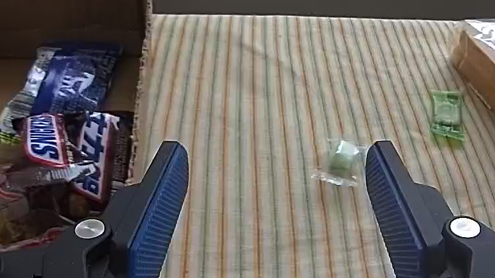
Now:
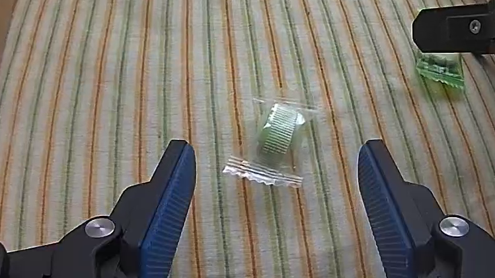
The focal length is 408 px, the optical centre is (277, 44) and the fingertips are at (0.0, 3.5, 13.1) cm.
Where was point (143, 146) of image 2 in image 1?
[258, 165]
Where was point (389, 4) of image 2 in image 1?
[412, 85]
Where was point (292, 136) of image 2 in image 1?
[351, 160]
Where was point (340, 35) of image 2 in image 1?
[379, 104]
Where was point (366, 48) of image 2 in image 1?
[396, 113]
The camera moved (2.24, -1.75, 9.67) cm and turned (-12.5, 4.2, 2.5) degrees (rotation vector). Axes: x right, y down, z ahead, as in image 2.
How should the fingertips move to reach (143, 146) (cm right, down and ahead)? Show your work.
Same point in image 1: (258, 165)
Lens distortion: too large to triangulate
Estimated depth ≈ 14.1 cm
Right of the camera ≈ -4.9 cm
Down from the camera ≈ 3.7 cm
Offset = (right, down, depth) - fingertips = (-4.9, 3.7, 14.1) - (0.0, 3.5, 13.1) = (-4.9, 0.2, 1.0) cm
Between the fingers? maybe
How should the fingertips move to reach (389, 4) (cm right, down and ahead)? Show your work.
Same point in image 1: (412, 85)
Lens distortion: too large to triangulate
Estimated depth ≈ 20.2 cm
Right of the camera ≈ 5.7 cm
Down from the camera ≈ -2.0 cm
Offset = (right, down, depth) - fingertips = (5.7, -2.0, 20.2) - (0.0, 3.5, 13.1) = (5.7, -5.5, 7.1) cm
Between the fingers? no
